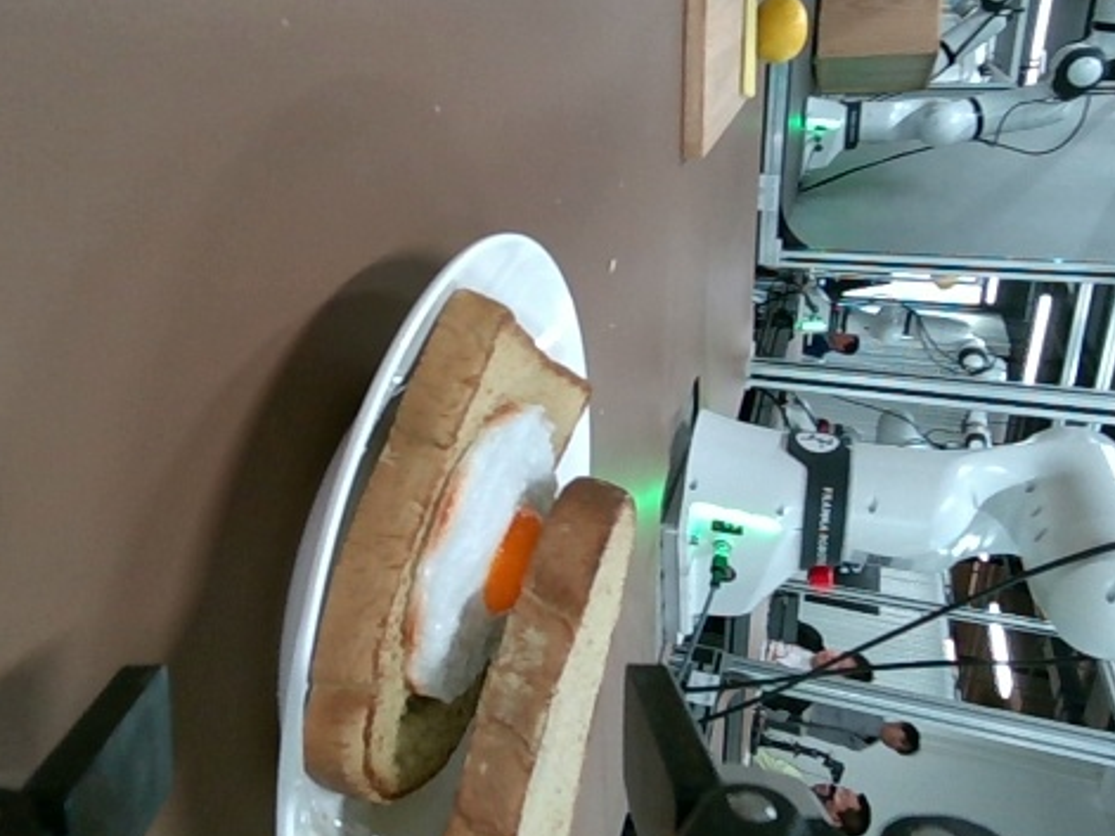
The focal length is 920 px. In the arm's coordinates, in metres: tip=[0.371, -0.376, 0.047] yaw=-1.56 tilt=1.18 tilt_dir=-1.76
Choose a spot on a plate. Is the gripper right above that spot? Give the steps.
Plate: at (311, 597)
Going straight down, the gripper lands at: (146, 631)
Error right in the picture ~ 0.005 m
Error up in the picture ~ 0.013 m
Picture right, in the arm's axes = (cos(yaw), sin(yaw)) = (cos(-1.56), sin(-1.56)) = (0.011, -1.000)
Picture up, in the arm's axes = (-sin(yaw), cos(yaw)) = (1.000, 0.011)
Move = error right * picture right + error up * picture up = 0.005 * (0.011, -1.000) + 0.013 * (1.000, 0.011) = (0.013, -0.005) m
Goal = tip + move = (0.371, -0.376) + (0.013, -0.005) = (0.384, -0.381) m
Distance to move = sqrt(0.013**2 + (-0.005)**2) = 0.014 m
Lined up (within 0.02 m)? 0.014 < 0.02, so yes
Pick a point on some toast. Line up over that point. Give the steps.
Toast: at (401, 529)
Going straight down, the gripper lands at: (146, 631)
Error right in the picture ~ 0.062 m
Error up in the picture ~ -0.001 m
Picture right, in the arm's axes = (cos(yaw), sin(yaw)) = (cos(-1.56), sin(-1.56)) = (0.011, -1.000)
Picture up, in the arm's axes = (-sin(yaw), cos(yaw)) = (1.000, 0.011)
Move = error right * picture right + error up * picture up = 0.062 * (0.011, -1.000) + (-0.001) * (1.000, 0.011) = (0.000, -0.062) m
Goal = tip + move = (0.371, -0.376) + (0.000, -0.062) = (0.371, -0.438) m
Distance to move = sqrt(0.000**2 + (-0.062)**2) = 0.062 m
Lined up to begin with (within 0.02 m)? 0.062 >= 0.02, so no
